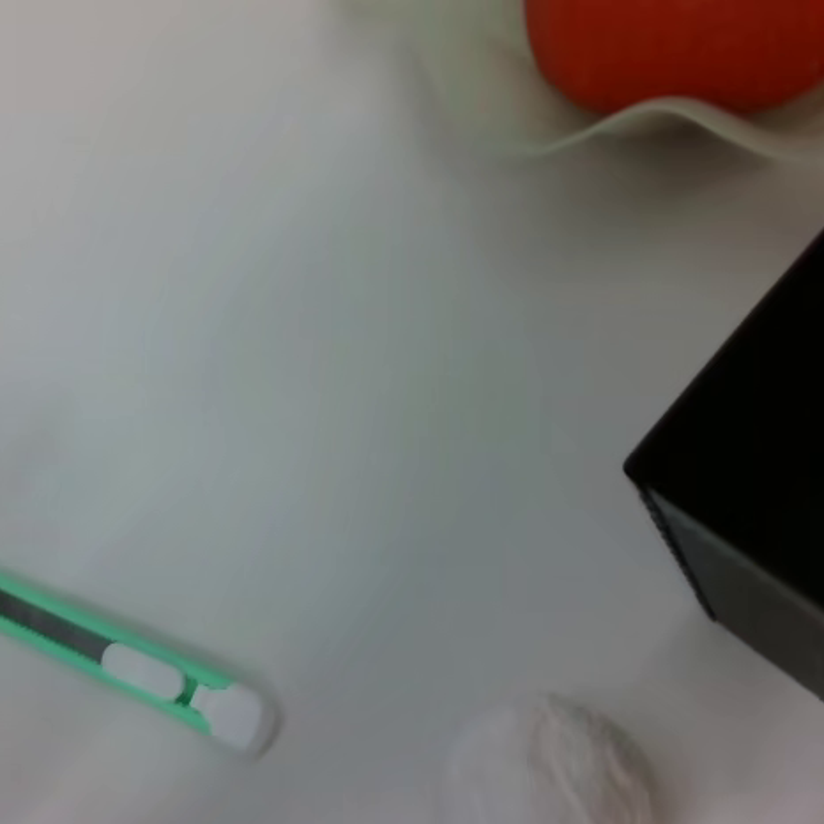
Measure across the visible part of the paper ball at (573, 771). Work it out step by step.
Real size ≈ 4.7 cm
Endpoints: (444, 771), (648, 771)
Size in pixels = 648 − 444 = 204 px
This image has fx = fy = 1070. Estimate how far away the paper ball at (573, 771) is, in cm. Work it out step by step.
Distance from the camera = focal length × real size / size in pixels = 1070 × 4.7 / 204 = 24.7 cm
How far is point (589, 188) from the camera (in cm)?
30.3
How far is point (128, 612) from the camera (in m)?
0.315
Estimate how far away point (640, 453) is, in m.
0.158
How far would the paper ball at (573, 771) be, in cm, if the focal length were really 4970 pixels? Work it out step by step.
Distance from the camera = focal length × real size / size in pixels = 4970 × 4.7 / 204 = 114.5 cm
